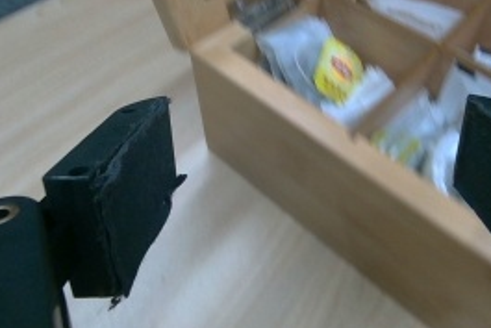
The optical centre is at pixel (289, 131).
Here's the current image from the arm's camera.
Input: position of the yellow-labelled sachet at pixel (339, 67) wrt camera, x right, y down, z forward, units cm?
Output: [2.6, -3.2, 20.3]
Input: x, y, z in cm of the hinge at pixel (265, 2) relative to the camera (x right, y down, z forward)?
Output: [-1.1, -6.4, 19.8]
